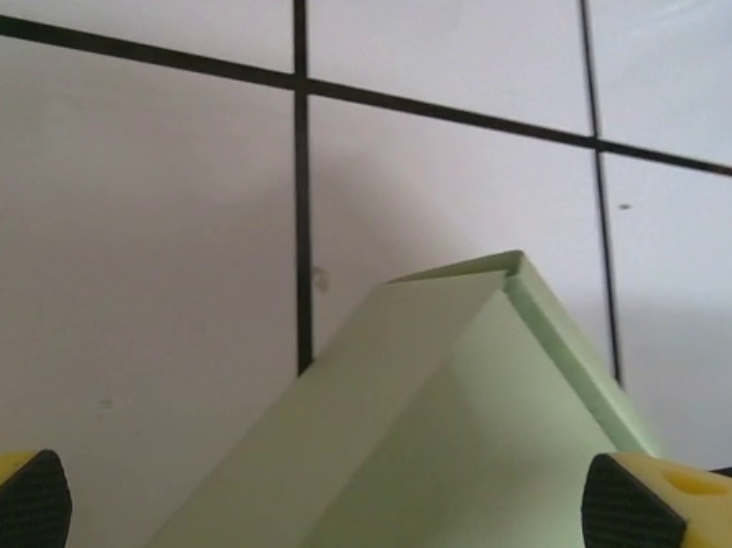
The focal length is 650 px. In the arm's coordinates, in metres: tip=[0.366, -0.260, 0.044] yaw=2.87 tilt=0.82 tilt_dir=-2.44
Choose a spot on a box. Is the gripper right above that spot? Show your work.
Box: at (451, 408)
Going straight down, the gripper lands at: (295, 474)
Gap right in the image ≈ 0.020 m
Gap up in the image ≈ 0.010 m
Image right, in the arm's axes = (cos(yaw), sin(yaw)) = (cos(2.87), sin(2.87)) = (-0.963, 0.268)
Image up, in the arm's axes = (-sin(yaw), cos(yaw)) = (-0.268, -0.963)
Move = gap right * image right + gap up * image up = 0.020 * (-0.963, 0.268) + 0.010 * (-0.268, -0.963) = (-0.022, -0.004) m
Target = tip + move = (0.366, -0.260) + (-0.022, -0.004) = (0.344, -0.264) m
Distance to move = sqrt((-0.022)^2 + (-0.004)^2) = 0.022 m
Lined up (within 0.02 m)? 0.022 >= 0.02, so no
